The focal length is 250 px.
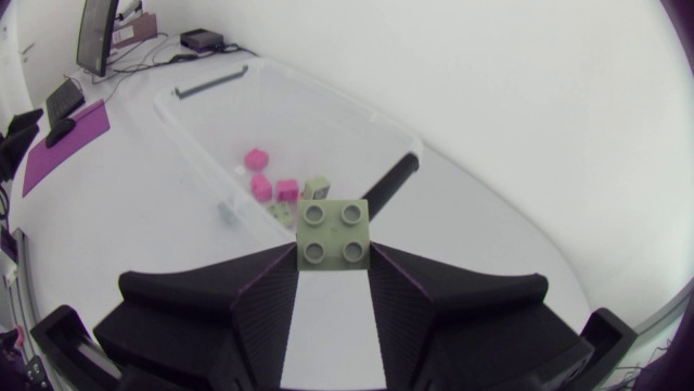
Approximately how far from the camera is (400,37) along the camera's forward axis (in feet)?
1.560

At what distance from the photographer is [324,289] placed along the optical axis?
0.297 meters

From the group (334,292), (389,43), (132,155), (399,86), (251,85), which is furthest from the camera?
(399,86)

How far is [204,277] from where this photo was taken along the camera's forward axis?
0.050 metres

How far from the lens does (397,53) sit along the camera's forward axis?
0.504 m

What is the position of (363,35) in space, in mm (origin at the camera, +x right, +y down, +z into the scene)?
(65, -362, 526)

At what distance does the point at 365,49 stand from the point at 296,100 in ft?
1.083

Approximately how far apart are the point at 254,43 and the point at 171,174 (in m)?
0.644

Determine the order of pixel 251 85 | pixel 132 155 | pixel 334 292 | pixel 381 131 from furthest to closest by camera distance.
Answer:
1. pixel 132 155
2. pixel 251 85
3. pixel 334 292
4. pixel 381 131

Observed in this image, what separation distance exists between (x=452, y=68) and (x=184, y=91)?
495mm

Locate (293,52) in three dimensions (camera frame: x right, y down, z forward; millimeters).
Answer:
(-137, -408, 690)

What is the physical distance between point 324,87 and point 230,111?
0.516 feet

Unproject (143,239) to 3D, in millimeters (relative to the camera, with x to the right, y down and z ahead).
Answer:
(-288, 84, 277)

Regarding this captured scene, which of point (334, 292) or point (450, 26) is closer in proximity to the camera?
point (334, 292)

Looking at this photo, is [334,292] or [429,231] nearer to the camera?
[334,292]

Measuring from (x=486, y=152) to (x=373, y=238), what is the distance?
347 millimetres

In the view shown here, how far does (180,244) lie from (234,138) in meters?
0.192

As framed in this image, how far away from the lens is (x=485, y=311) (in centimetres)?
3.7

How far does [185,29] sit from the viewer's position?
3.405 feet

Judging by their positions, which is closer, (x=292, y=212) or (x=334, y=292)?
(x=334, y=292)

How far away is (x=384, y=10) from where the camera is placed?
0.457 meters

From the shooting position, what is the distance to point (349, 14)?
51.3 cm

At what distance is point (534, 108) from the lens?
1.195 ft
